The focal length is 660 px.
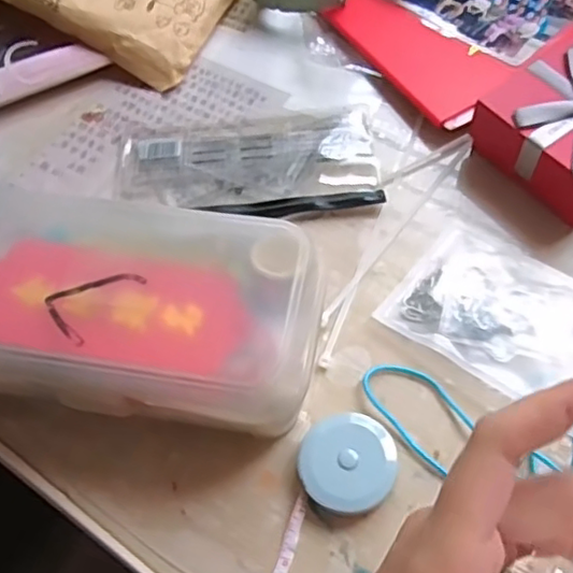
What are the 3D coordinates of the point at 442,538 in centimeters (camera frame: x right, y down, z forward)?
(4.5, 7.3, 19.2)

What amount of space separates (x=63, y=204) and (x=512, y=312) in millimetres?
247

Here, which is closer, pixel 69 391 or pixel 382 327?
pixel 69 391

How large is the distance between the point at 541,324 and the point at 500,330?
0.022 m

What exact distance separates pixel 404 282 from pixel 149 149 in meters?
0.192

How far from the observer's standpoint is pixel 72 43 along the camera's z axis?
1.584 ft

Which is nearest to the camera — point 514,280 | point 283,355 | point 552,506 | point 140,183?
point 552,506

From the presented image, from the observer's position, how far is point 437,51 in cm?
46.8

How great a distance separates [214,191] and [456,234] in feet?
0.514

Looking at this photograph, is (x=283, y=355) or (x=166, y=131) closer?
(x=283, y=355)

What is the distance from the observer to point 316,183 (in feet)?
1.405

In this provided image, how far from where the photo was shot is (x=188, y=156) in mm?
442

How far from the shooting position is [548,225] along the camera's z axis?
0.408 metres

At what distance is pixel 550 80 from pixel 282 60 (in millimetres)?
189

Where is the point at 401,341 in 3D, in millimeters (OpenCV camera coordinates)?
(65, 31, 373)

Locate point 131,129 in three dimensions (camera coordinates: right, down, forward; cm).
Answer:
(-10.8, -11.0, 46.8)

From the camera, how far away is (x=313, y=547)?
12.57 inches

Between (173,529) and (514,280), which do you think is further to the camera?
(514,280)

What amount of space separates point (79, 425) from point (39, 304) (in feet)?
0.262

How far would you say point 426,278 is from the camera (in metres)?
0.388

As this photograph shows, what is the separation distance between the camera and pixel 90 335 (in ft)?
1.012

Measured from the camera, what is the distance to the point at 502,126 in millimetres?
398

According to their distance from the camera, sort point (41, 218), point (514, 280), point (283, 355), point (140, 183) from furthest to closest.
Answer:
point (140, 183)
point (514, 280)
point (41, 218)
point (283, 355)
